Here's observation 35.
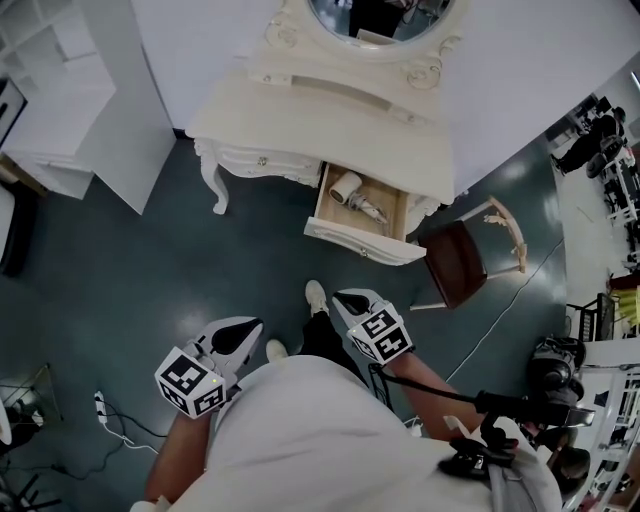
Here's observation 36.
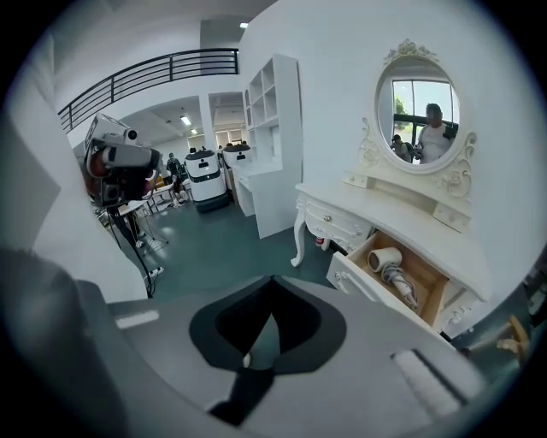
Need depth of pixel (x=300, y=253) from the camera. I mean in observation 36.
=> about 1.052 meters
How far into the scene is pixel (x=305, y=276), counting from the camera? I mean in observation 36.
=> about 1.058 meters
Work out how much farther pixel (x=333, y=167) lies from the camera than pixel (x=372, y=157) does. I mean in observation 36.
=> about 0.328 meters
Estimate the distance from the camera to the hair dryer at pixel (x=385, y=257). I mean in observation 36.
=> about 0.331 meters
